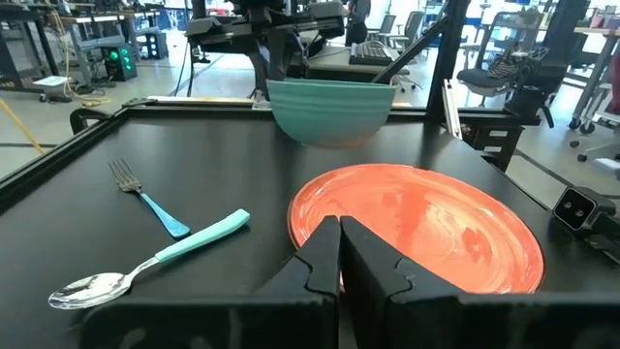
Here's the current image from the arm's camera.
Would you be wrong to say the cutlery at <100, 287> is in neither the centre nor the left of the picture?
yes
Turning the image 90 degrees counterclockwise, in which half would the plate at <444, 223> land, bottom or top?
top
